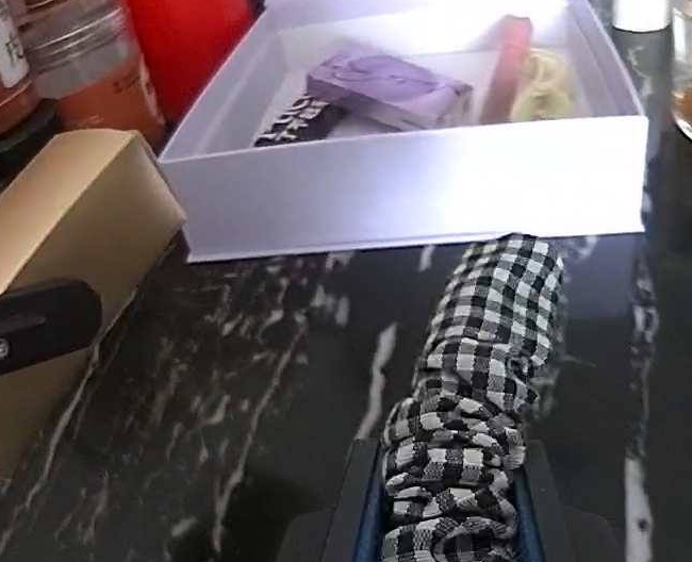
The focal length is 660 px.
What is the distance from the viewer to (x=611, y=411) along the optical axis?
0.213 m

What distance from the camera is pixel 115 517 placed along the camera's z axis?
223 mm

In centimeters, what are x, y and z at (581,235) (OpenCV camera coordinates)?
(10.7, -2.1, 28.6)

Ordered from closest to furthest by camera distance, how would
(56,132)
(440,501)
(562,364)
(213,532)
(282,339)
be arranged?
1. (440,501)
2. (213,532)
3. (562,364)
4. (282,339)
5. (56,132)

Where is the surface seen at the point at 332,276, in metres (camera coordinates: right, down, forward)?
(-0.006, -0.002, 0.299)

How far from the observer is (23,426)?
164mm

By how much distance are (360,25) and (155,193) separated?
1.022 ft

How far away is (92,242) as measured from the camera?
17.6cm

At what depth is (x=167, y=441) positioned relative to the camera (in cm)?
24.7

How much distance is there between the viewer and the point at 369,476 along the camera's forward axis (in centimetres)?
10.5

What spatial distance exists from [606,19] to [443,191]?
1.040 ft

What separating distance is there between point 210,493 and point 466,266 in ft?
0.445

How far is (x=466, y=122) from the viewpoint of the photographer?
0.375 metres

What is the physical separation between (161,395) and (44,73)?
0.215 metres

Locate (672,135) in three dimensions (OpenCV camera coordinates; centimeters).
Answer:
(18.3, -8.4, 33.2)

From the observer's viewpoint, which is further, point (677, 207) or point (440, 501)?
point (677, 207)

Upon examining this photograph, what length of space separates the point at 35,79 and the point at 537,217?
0.295 meters

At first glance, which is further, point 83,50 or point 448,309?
point 83,50

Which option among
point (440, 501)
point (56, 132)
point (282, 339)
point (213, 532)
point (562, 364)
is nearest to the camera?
point (440, 501)

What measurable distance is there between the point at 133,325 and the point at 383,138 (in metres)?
0.146

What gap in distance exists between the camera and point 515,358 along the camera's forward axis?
0.412ft

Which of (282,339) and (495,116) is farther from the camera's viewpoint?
(495,116)

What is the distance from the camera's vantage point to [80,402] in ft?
0.892
